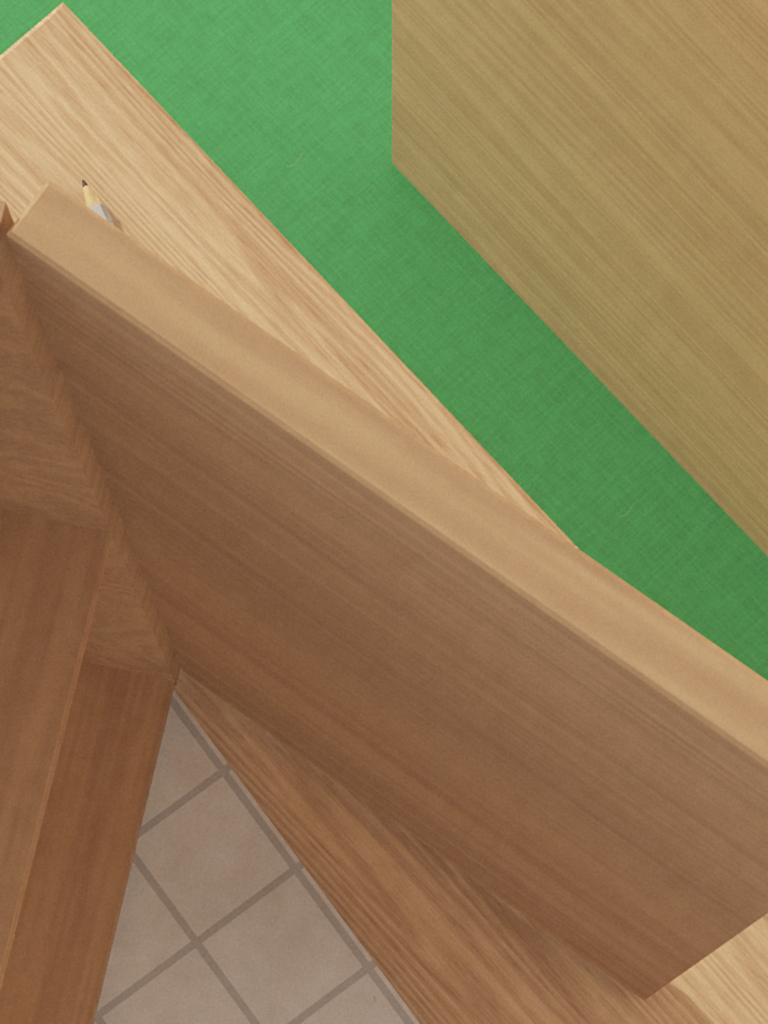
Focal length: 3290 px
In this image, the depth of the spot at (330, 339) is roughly 124.4cm.
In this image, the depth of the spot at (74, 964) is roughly 118.3cm.
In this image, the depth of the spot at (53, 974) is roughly 118.2cm.
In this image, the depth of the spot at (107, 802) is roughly 119.4cm.
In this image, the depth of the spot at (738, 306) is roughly 153.7cm.
